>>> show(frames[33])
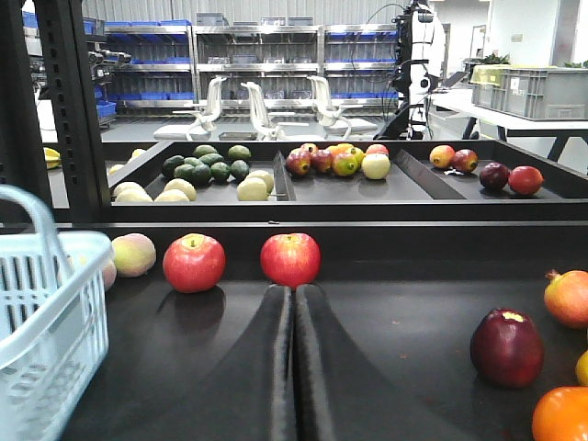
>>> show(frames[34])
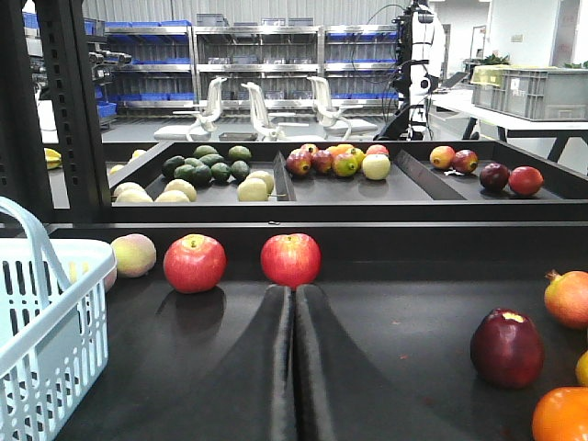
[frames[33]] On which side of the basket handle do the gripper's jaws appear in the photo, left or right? Right
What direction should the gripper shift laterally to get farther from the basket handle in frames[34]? Right
